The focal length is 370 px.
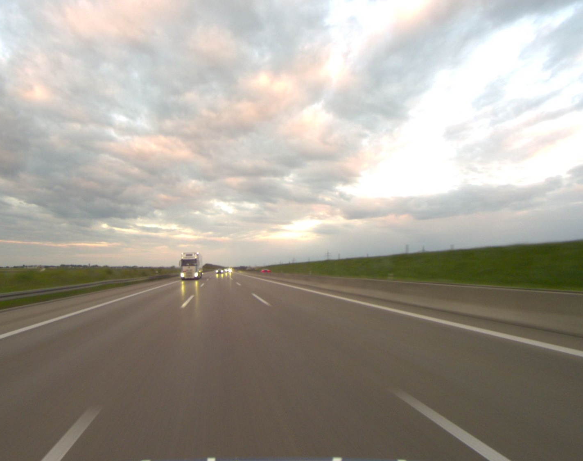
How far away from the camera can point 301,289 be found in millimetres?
26261

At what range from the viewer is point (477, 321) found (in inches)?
426

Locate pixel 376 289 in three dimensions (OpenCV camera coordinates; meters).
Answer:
(3.49, 2.66, 17.47)

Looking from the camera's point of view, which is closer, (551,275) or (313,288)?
(313,288)

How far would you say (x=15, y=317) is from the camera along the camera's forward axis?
1169 centimetres

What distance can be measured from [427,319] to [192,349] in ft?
24.2

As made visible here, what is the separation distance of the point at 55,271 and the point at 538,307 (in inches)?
1148

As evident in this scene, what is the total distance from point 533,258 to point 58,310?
43.6 metres

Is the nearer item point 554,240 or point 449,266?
point 554,240

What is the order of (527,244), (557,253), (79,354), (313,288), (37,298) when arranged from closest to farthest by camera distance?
(79,354)
(37,298)
(313,288)
(557,253)
(527,244)

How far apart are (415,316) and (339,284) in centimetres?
1014

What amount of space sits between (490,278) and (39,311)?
140ft

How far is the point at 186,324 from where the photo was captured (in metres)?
10.4

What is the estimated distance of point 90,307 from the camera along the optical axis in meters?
15.0

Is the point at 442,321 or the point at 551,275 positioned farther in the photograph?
the point at 551,275

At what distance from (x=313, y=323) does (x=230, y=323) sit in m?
2.39

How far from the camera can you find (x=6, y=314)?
41.7 ft

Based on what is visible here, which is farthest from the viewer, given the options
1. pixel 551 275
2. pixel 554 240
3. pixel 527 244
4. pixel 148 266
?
pixel 148 266

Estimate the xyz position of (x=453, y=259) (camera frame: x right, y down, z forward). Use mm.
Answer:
(20739, 4252, 56208)

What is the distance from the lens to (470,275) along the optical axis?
47.1 metres

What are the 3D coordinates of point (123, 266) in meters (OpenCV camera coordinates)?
(-22.02, 4.61, 44.82)

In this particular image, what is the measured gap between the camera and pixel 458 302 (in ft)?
39.3

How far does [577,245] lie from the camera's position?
134 feet
